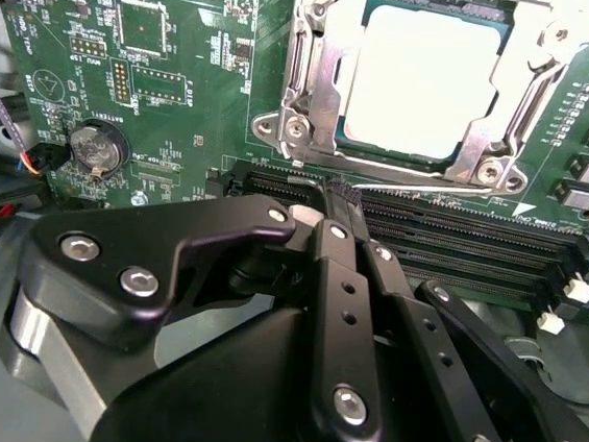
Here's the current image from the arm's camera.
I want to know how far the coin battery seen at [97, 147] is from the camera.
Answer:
Depth: 165 millimetres.
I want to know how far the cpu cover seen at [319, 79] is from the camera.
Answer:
Depth: 133 millimetres.
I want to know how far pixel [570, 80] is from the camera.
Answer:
Depth: 127 millimetres.
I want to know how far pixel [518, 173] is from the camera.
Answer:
Depth: 147 millimetres.
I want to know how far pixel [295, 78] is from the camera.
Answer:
Depth: 135 millimetres.
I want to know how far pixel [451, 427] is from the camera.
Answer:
Depth: 69 millimetres.
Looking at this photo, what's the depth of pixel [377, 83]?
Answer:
Depth: 130 millimetres.
